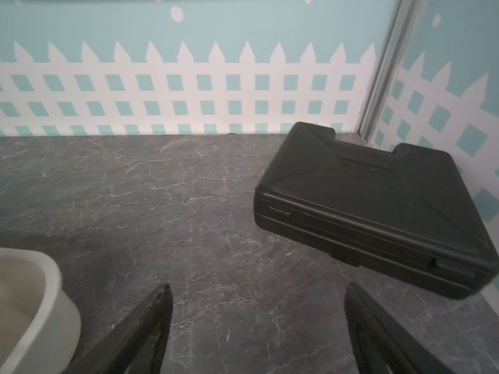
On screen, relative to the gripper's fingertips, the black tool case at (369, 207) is higher.
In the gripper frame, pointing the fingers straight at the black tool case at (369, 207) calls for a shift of 113 mm to the right and 33 mm down.
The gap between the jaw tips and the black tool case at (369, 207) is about 170 mm.
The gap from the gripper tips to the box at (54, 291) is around 151 mm.
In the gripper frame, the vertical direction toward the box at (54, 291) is down.
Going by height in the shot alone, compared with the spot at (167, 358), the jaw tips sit higher.
